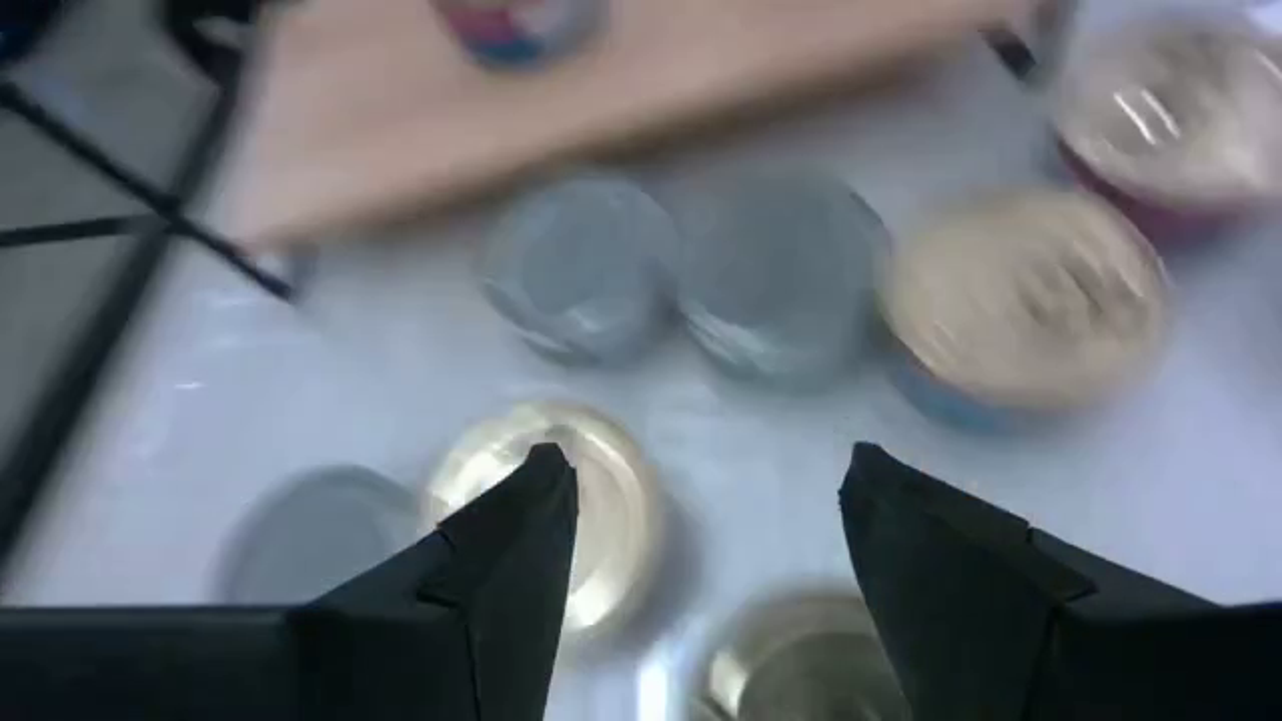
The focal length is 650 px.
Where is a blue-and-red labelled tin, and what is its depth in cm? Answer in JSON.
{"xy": [513, 33], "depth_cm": 31.3}
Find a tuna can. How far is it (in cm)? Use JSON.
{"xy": [1026, 301], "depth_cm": 21.3}
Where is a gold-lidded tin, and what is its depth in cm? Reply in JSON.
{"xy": [621, 501], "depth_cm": 22.1}
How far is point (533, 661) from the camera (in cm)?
8.1
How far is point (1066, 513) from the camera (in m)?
0.225
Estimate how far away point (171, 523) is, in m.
0.311
